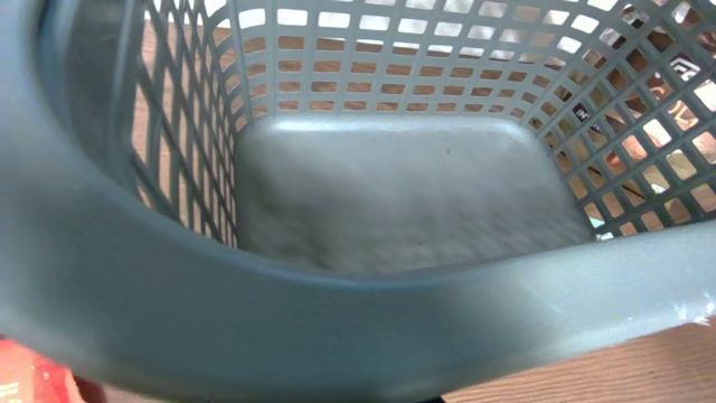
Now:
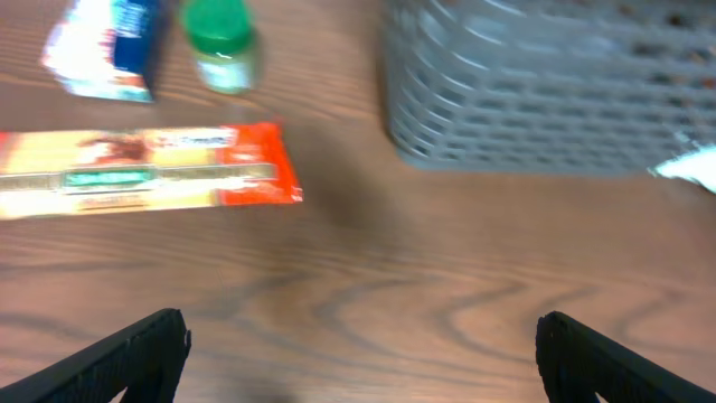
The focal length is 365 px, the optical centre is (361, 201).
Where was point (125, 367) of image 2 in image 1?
on the gripper
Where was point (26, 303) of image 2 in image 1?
out of view
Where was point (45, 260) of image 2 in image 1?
out of view
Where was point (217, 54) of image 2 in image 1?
out of view
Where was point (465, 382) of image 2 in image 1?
out of view
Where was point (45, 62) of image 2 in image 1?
out of view
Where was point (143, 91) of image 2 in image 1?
out of view
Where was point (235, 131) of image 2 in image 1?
out of view
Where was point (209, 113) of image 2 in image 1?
out of view
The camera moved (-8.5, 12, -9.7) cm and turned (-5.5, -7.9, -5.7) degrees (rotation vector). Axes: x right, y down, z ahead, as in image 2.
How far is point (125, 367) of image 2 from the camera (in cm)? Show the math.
In image 1: it moves with the camera, so can't triangulate
Depth ≈ 7.3 cm
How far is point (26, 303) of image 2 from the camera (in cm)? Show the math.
In image 1: out of view, so can't triangulate
Depth ≈ 29.8 cm
